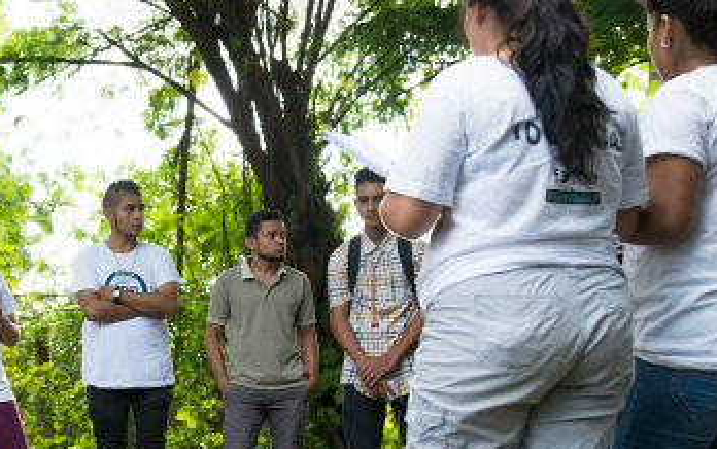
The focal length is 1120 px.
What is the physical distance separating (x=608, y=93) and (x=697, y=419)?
880 millimetres

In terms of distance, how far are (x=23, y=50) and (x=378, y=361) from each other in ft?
17.8

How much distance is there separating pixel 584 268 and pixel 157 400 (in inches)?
176

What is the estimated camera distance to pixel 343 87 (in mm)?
9810

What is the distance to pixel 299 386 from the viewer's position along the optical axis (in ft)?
22.2

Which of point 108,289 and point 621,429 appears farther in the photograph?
point 108,289

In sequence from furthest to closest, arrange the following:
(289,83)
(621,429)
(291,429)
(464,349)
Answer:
(289,83) → (291,429) → (621,429) → (464,349)

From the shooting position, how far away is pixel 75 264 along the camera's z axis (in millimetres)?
6894

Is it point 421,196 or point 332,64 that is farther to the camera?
point 332,64

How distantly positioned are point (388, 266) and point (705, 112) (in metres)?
3.53

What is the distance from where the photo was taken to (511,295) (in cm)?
259

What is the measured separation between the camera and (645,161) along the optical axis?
3.07 m

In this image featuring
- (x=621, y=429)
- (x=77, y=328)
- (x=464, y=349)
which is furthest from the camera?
(x=77, y=328)

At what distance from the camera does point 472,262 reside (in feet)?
8.75

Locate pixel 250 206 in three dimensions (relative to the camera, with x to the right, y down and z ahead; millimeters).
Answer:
(-985, -158, 10194)

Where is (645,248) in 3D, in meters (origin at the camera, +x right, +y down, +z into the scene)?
(0.78, 0.07, 3.24)

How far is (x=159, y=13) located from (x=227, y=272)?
377 cm

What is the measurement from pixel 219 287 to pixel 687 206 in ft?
14.1

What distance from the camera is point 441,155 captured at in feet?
8.79

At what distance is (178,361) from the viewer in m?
11.0

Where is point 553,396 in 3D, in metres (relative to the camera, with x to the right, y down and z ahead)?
(0.45, 0.40, 2.68)

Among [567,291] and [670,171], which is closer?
[567,291]

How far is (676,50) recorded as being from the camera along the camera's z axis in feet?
11.1
